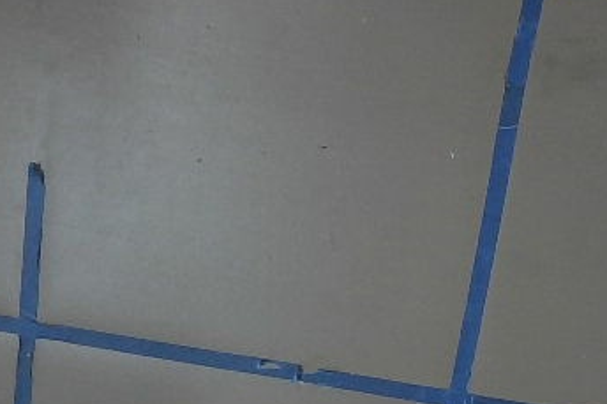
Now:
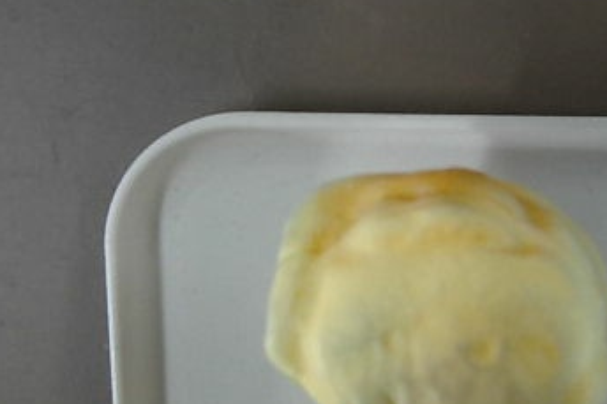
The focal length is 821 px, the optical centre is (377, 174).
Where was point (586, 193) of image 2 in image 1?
out of view
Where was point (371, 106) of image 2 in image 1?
out of view
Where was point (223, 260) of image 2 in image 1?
out of view
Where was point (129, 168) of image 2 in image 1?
out of view
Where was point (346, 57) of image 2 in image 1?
out of view
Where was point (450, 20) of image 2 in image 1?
out of view
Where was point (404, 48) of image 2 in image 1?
out of view
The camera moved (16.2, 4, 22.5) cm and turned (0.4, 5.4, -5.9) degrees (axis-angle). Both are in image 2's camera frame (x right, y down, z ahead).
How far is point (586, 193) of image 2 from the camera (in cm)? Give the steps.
Same point in image 1: out of view, so can't triangulate
Depth by eye ≈ 20.7 cm
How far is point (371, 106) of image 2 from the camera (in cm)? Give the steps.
Same point in image 1: out of view, so can't triangulate
Depth by eye ≈ 20.6 cm
